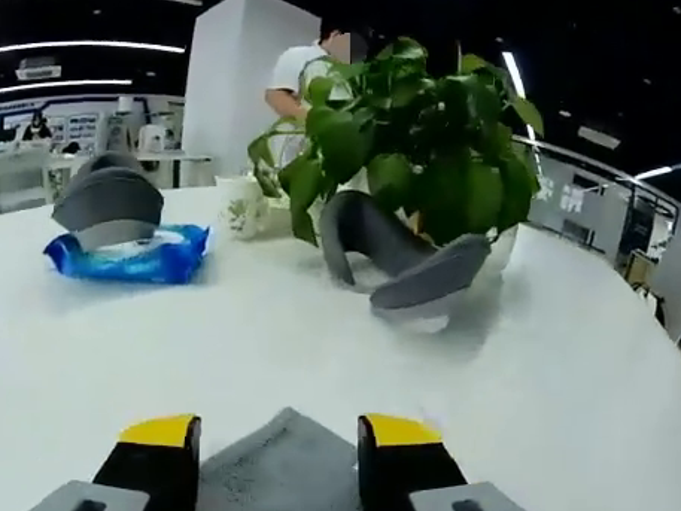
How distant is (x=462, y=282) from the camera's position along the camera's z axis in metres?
0.23

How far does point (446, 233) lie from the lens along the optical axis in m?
0.29

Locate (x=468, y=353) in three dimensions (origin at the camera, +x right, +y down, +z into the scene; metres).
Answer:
(0.103, 0.074, 0.226)

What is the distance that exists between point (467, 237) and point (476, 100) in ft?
0.52

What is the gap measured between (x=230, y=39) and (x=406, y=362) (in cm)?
332.4

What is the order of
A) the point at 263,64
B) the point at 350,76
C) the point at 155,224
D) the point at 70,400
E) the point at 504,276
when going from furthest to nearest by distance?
the point at 263,64 → the point at 504,276 → the point at 350,76 → the point at 155,224 → the point at 70,400

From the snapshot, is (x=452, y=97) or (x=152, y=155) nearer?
(x=452, y=97)

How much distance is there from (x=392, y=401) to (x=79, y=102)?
6.42m

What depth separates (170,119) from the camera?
4949 mm

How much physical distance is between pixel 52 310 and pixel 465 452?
0.30 m

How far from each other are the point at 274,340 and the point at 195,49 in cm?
394.0

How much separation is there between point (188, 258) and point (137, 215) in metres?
0.06

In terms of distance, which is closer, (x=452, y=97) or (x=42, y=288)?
(x=42, y=288)

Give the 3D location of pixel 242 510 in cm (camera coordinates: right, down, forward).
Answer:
(-3.3, 9.6, 8.6)

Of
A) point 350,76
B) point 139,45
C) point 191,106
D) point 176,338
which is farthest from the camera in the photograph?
point 139,45

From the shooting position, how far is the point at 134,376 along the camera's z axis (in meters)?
0.14

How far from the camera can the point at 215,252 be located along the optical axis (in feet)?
1.12

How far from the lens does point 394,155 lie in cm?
28.5

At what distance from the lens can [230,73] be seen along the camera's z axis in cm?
249.3

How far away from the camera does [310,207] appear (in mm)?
330

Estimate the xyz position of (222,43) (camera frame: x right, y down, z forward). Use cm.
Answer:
(-108.8, -218.2, 252.4)

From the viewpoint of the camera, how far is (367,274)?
0.34m

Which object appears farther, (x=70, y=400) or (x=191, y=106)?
(x=191, y=106)
